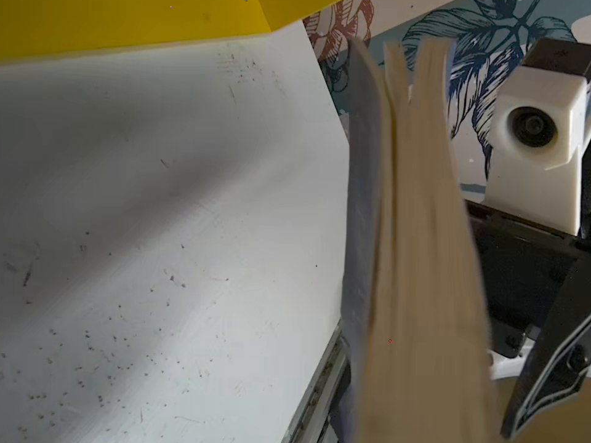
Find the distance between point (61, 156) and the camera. 27.4 centimeters
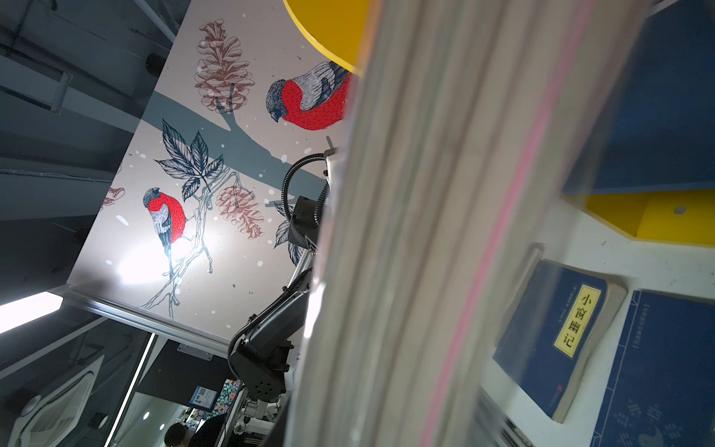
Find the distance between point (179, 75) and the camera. 71.5 centimeters
